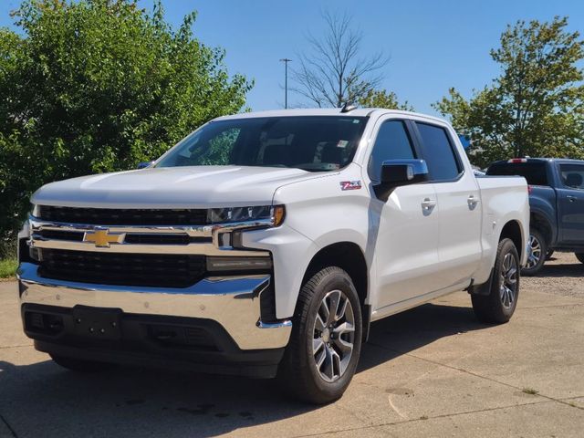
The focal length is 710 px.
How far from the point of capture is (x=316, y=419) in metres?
4.19

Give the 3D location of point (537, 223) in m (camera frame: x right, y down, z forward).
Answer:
(3.94, 0.07, 11.45)

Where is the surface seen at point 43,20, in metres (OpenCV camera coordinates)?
(-4.13, -3.30, 11.83)

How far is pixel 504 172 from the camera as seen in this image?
39.5ft

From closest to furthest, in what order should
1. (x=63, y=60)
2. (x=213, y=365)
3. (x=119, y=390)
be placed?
1. (x=213, y=365)
2. (x=119, y=390)
3. (x=63, y=60)

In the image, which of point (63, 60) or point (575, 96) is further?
point (575, 96)

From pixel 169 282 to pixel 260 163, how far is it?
149cm

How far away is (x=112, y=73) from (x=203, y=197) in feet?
27.4

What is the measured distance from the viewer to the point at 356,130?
5.19 m

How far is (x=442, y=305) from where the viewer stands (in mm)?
8359

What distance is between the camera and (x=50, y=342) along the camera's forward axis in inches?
169

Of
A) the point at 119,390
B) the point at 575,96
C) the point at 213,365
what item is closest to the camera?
the point at 213,365

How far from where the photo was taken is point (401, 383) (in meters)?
4.98

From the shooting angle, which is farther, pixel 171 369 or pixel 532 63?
pixel 532 63

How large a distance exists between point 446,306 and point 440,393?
365 cm

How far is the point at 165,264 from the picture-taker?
3938mm

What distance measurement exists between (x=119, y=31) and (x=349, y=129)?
7.98m

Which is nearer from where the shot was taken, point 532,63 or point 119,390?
point 119,390

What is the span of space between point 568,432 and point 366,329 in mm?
1415

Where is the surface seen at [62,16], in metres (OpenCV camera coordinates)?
(-3.84, -3.38, 11.91)

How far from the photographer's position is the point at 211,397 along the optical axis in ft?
15.1

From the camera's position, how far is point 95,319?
396 cm

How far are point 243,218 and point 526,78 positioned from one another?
27.2 m
